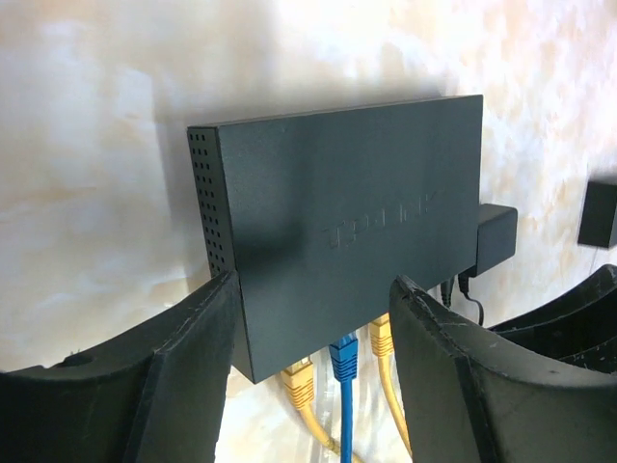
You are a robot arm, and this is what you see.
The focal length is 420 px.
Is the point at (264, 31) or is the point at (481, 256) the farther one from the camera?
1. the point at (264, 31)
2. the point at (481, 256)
2.
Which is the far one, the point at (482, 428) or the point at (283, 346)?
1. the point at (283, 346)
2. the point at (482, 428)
1.
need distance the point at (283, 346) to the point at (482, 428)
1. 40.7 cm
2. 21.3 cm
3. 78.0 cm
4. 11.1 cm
4.
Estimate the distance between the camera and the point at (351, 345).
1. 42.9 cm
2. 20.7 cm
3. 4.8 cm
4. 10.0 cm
2.
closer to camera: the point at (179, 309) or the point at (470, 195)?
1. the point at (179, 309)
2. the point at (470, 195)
1.
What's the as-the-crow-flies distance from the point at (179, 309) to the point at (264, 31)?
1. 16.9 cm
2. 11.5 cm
2.
